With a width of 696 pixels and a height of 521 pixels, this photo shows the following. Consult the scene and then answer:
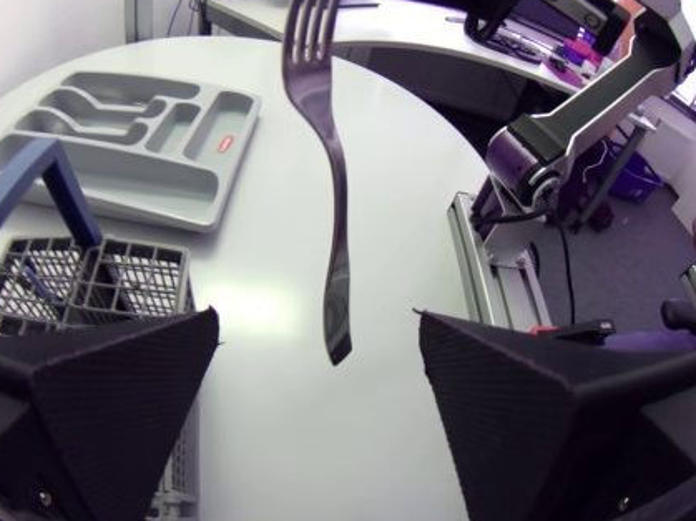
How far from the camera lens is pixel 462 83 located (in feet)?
6.852

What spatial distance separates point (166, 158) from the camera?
0.386 meters

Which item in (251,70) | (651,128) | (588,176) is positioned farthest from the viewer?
(588,176)

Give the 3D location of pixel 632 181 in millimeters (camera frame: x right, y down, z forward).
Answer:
(1926, -472, 1971)

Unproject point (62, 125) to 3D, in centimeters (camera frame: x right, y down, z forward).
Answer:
(-41.2, -18.4, 40.1)

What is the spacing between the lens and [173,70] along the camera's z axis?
61.1cm

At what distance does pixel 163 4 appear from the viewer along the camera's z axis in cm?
100.2

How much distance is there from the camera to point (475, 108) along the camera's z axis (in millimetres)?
2217

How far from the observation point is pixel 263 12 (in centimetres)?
94.2

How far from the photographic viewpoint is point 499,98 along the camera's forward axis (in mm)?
2138

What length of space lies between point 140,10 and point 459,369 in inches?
38.26

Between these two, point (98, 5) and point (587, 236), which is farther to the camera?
point (587, 236)

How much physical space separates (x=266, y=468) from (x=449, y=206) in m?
0.398

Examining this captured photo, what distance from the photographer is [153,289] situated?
0.731 feet

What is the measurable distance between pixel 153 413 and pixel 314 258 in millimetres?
334

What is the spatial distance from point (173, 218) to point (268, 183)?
145mm

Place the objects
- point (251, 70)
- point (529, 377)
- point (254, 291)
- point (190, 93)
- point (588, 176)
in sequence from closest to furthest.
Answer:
point (529, 377), point (254, 291), point (190, 93), point (251, 70), point (588, 176)

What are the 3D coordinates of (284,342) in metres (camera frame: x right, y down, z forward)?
(-0.056, 0.075, 0.331)

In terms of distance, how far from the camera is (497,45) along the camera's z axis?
1.221m

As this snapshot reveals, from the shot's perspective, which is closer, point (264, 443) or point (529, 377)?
point (529, 377)

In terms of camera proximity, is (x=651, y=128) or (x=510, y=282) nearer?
(x=510, y=282)

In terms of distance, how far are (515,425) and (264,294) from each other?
0.323 metres

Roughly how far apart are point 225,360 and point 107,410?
10.66 inches
